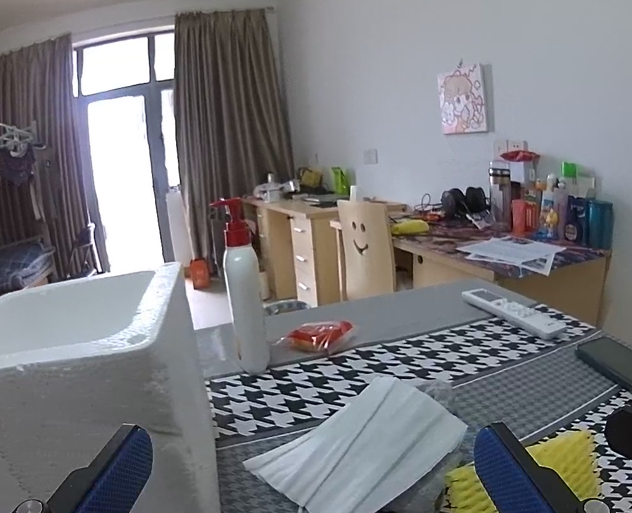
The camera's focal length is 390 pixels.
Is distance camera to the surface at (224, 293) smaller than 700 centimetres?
Yes

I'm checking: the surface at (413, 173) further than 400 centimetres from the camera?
No

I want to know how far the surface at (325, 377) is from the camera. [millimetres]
It's 403 millimetres away.

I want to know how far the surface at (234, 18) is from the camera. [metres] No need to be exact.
Maybe 3.32 metres.

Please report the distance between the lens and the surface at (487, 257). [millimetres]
About 850 millimetres from the camera.

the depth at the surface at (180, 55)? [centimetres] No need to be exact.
The surface at (180, 55) sits about 321 centimetres away.

